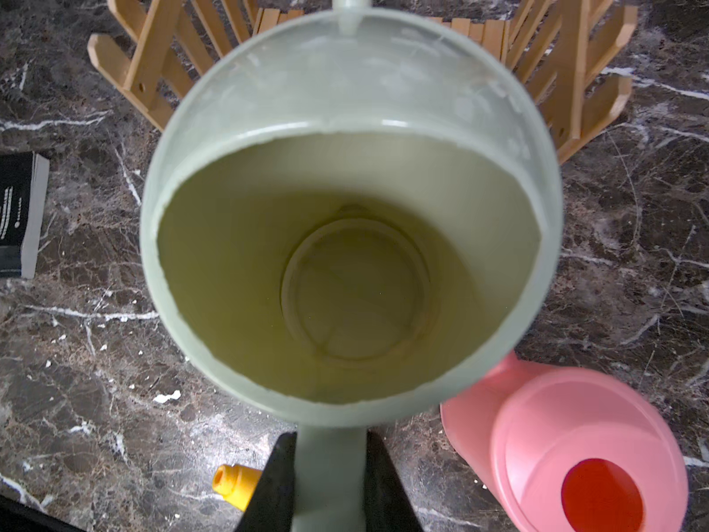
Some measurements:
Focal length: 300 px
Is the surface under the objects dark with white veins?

Yes, it is a dark, marble-like surface with white veins.

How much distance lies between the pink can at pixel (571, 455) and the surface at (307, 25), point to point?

about 22.2cm

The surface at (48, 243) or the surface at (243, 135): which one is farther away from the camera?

the surface at (48, 243)

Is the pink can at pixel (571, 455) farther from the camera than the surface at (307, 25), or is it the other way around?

the pink can at pixel (571, 455)

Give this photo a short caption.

Looking down into a pale green container

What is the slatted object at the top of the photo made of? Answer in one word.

Wood

